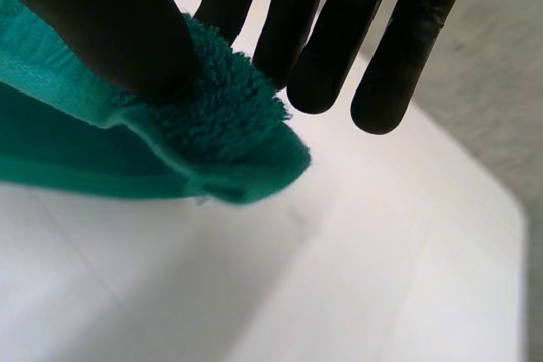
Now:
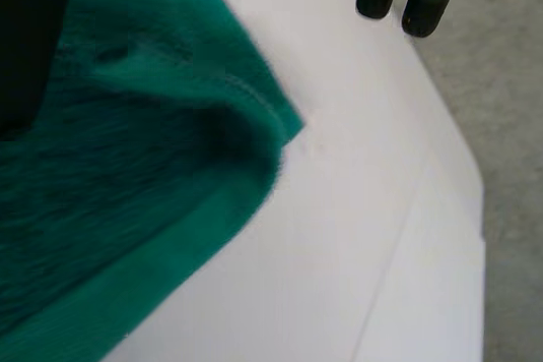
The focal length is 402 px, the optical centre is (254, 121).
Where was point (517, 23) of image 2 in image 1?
[500, 68]
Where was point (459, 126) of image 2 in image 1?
[484, 166]
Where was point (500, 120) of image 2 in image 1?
[520, 153]
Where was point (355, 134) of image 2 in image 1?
[353, 213]
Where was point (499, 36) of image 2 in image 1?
[489, 81]
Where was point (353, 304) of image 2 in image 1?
[361, 352]
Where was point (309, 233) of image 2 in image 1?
[313, 303]
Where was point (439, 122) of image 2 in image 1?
[457, 170]
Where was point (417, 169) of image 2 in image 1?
[427, 224]
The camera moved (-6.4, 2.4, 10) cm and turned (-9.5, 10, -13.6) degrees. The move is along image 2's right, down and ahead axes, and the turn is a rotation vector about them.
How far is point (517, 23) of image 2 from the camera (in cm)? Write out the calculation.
Match in image 1: (500, 68)
Lens distortion: small
Without the rotation = (500, 68) rotated by (9.5, -10, 13.6) degrees = (429, 55)
Disparity in x = 429 - 517 = -88 px
Pixels from centre = 429 - 254 = 175 px
Depth = (focal length × move right - pixels from centre × move ahead) / disparity = (402 × (-6.4) - 175 × 10) / (-88) = (-2572.8 - 1750) / (-88) = -4322.8 / (-88) = 49.1 cm
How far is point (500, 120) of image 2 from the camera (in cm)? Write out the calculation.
Match in image 1: (520, 153)
Lens distortion: small
Without the rotation = (520, 153) rotated by (9.5, -10, 13.6) degrees = (421, 135)
Disparity in x = 421 - 500 = -79 px
Pixels from centre = 421 - 254 = 167 px
Depth = (focal length × move right - pixels from centre × move ahead) / disparity = (402 × (-6.4) - 167 × 10) / (-79) = (-2572.8 - 1670) / (-79) = -4242.8 / (-79) = 53.7 cm
